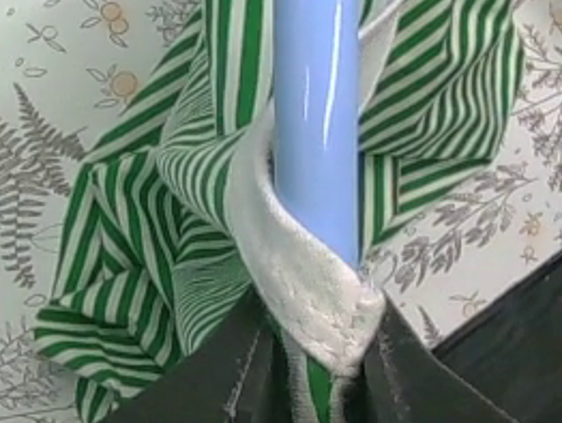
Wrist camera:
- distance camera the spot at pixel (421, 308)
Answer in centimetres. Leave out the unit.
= 45
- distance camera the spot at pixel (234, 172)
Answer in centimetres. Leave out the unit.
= 12
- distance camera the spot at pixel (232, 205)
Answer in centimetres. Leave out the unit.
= 12
